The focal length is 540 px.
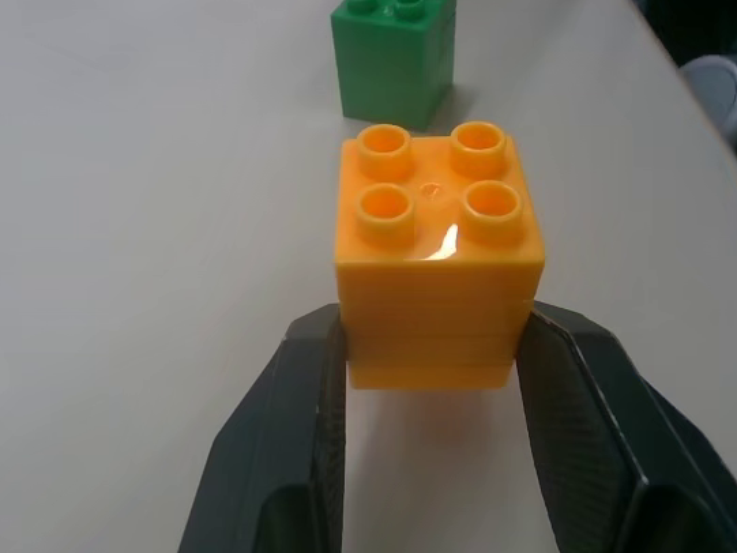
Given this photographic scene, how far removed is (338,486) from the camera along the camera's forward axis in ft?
0.252

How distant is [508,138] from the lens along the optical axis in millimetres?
98

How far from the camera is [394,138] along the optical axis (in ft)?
0.320

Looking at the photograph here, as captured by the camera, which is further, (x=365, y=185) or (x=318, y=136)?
(x=318, y=136)

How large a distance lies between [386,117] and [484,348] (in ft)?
0.362

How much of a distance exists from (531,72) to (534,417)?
0.477 feet

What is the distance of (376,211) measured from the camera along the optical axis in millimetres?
88

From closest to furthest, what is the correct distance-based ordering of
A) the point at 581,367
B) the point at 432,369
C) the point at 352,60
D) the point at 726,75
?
the point at 581,367
the point at 432,369
the point at 352,60
the point at 726,75

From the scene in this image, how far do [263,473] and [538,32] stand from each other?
8.04 inches

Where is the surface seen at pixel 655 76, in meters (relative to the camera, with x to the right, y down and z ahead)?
(0.101, -0.070, 0.186)

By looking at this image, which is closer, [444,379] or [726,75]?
[444,379]

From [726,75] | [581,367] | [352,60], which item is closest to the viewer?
[581,367]

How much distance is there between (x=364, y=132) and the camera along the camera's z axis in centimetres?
9.7

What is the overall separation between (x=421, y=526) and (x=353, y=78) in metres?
0.137

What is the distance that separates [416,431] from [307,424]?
4.7 cm

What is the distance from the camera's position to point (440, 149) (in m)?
0.100

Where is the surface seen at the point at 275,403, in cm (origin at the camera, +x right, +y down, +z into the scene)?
(-1.2, 1.6, 6.9)

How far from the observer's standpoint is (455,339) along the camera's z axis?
3.71 inches

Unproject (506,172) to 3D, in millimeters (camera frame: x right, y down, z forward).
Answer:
(24, -18, 94)

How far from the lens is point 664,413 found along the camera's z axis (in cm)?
6.4

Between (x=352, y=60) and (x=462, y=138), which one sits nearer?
(x=462, y=138)

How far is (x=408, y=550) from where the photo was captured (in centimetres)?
9.6

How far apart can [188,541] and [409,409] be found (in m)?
0.061
